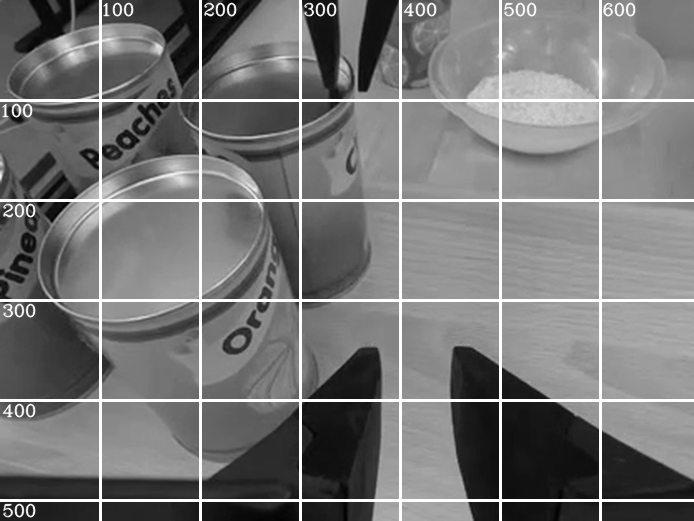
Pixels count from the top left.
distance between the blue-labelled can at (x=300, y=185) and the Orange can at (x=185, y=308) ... 8 cm
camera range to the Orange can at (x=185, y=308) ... 14 cm
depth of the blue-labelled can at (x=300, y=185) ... 21 cm
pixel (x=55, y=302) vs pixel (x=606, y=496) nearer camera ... Pixel (x=606, y=496)
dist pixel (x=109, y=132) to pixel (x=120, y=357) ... 12 cm
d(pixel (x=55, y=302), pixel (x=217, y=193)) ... 6 cm
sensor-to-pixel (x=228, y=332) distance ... 15 cm
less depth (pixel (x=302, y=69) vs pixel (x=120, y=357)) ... Pixel (x=120, y=357)
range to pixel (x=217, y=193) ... 17 cm
